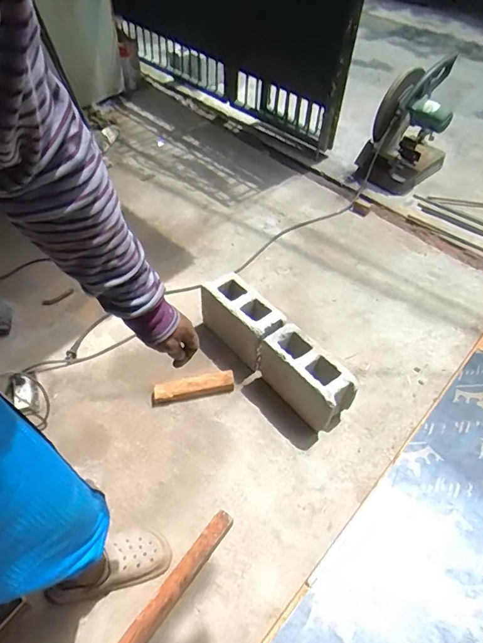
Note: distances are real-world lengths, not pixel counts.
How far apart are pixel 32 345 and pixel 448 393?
4.430ft

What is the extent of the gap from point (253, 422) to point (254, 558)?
36.8cm

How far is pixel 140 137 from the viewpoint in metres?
2.530

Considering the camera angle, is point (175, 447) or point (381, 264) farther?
point (381, 264)

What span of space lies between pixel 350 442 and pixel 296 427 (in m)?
0.162

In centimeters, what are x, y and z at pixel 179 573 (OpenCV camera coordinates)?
(-14.1, 57.6, 102.7)

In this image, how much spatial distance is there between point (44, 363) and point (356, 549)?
1.063 m

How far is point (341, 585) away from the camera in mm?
1041

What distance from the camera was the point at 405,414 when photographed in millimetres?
1360

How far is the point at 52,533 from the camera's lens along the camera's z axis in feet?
1.978

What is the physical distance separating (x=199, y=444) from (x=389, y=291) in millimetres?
929

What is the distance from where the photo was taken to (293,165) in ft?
7.574

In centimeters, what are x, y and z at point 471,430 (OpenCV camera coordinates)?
(66.4, 31.4, 129.7)

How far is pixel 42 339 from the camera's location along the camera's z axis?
1500mm

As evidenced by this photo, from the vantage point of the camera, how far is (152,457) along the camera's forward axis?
1251 mm

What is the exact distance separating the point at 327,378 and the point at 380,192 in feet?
4.100

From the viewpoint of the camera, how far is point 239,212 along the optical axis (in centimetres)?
202.6

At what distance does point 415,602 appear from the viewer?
3.333 feet

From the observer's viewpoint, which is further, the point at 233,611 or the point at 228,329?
the point at 228,329

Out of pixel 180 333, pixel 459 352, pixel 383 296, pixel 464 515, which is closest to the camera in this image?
pixel 180 333

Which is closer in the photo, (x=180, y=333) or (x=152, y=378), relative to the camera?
(x=180, y=333)

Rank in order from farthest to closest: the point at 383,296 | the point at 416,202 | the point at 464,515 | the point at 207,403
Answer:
the point at 416,202 > the point at 383,296 > the point at 207,403 > the point at 464,515

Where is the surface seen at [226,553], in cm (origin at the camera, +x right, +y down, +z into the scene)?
(-3.6, 56.9, 110.0)
